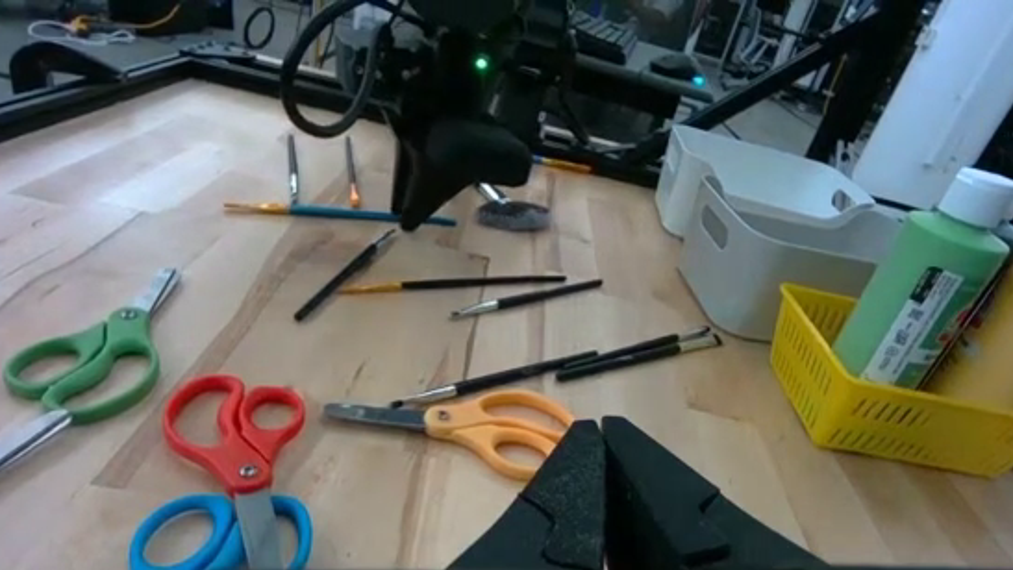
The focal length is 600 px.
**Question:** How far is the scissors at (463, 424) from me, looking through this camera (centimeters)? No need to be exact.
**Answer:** 29 centimeters

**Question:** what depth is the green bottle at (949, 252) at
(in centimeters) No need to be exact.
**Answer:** 30 centimeters

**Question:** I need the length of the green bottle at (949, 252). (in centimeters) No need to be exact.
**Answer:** 12 centimeters

